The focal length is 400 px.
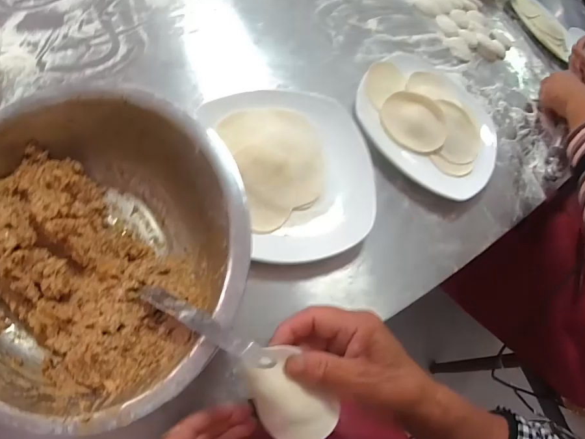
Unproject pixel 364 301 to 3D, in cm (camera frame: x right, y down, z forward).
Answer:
(7.0, 7.5, 37.1)

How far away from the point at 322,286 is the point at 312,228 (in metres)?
0.054

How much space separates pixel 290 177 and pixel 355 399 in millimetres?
202

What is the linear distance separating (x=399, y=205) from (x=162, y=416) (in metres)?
0.303

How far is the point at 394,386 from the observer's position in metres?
0.239

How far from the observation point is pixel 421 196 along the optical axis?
0.411 metres

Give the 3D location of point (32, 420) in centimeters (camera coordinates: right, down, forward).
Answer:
(-17.0, 13.5, 20.1)

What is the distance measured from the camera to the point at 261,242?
0.348 metres

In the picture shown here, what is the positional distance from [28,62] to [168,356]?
38.9 centimetres

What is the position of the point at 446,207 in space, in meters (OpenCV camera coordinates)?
(0.171, -0.017, 0.415)

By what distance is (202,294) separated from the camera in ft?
0.983

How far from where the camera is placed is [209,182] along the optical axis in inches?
11.87

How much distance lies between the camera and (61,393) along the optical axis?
0.807 ft

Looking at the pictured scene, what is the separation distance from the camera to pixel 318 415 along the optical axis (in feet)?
0.814

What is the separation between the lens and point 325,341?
0.897 feet

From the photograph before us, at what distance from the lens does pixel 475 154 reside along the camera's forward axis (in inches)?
17.00
